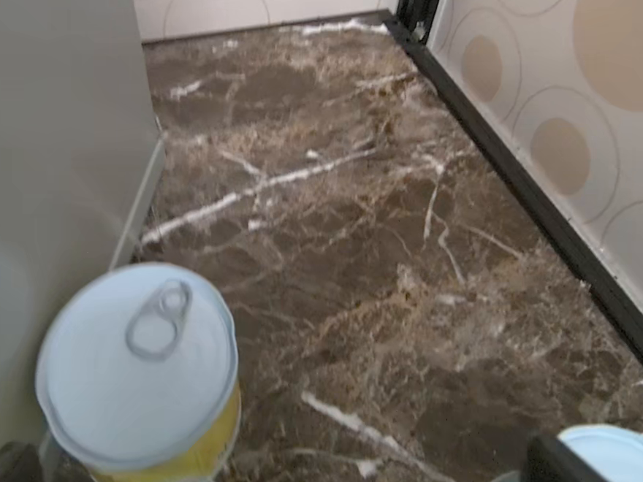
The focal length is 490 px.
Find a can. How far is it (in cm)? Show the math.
Position in the image: (137, 357)
Endpoints: (37, 395), (237, 379)
Span in pixels = √((237 − 37)² + (395 − 379)²) = 201 px
Actual span ≈ 7.4 cm
Depth = focal length × actual span ÷ span in pixels = 490 × 7.4 ÷ 201 = 18.0 cm
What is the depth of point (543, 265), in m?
0.30
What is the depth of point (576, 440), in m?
0.18
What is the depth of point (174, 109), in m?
0.37
